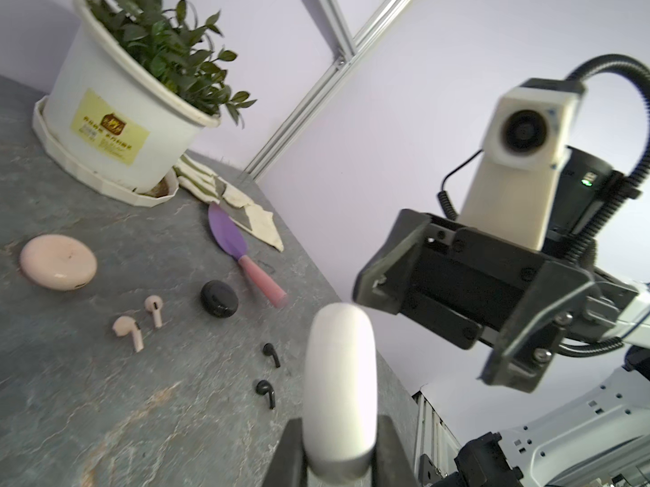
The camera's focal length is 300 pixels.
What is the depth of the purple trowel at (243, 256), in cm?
48.2
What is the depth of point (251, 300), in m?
0.459
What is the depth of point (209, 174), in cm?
60.2
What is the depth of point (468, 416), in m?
0.757
